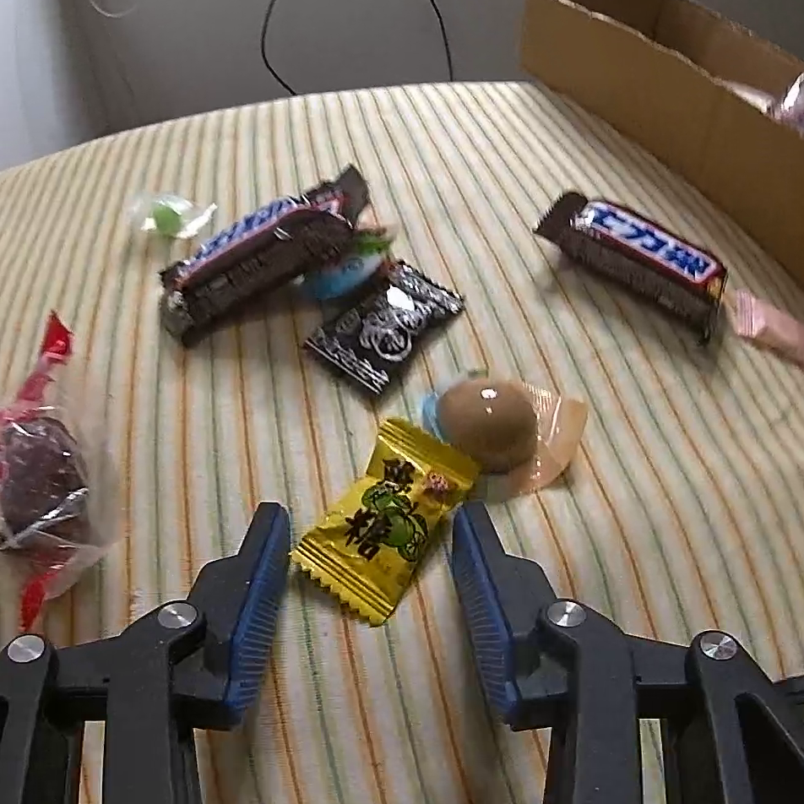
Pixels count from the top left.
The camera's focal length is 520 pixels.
1. Compared with the pink sachet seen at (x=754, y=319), is the yellow candy further right or left in the photo?
left
2. In the picture, does the path from the yellow candy to the cardboard box seen at (x=642, y=56) go down or up?
up
3. which way would the cardboard box seen at (x=642, y=56) have to go, left or right, to be in the middle of the frame horizontally?
left
4. With the camera as the reference point, is the cardboard box seen at (x=642, y=56) farther or closer than the yellow candy?
farther
5. Is the yellow candy narrow enough for the robot's fingers, which open to 5 cm? Write 1 for yes and 0 for no.
1
6. Given the pink sachet, is the yellow candy down or up from it in the picture?
down
